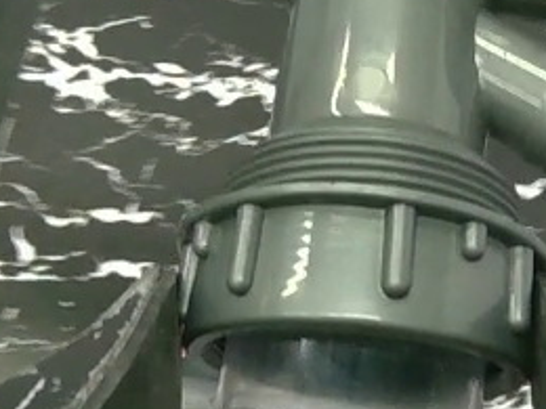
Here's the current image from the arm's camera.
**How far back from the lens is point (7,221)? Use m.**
About 0.451 metres

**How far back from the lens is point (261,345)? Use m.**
About 0.136 metres

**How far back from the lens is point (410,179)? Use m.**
About 0.127 metres

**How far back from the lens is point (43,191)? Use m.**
About 0.465 metres

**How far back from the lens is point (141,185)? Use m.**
About 0.477 metres

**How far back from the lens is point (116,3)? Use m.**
About 0.554 metres

